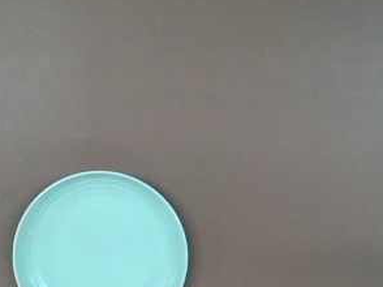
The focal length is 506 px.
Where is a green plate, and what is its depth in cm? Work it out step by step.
Position in the image: (100, 256)
Edges: (12, 256), (188, 256)
Size in pixels = 188 - 12 = 176 px
True size ≈ 19.9 cm
Depth = focal length × true size / size in pixels = 506 × 19.9 / 176 = 57.2 cm
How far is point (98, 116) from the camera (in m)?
0.579
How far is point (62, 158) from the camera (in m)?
0.584
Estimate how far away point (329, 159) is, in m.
0.589
